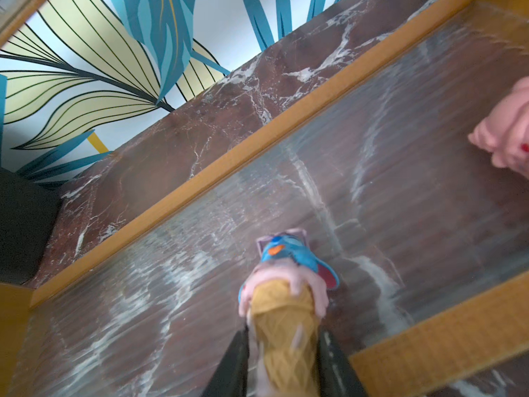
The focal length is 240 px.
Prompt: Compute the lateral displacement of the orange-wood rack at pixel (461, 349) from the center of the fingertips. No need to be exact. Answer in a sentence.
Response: The left/right displacement of the orange-wood rack at pixel (461, 349) relative to the tool tip is 0.07 metres to the right.

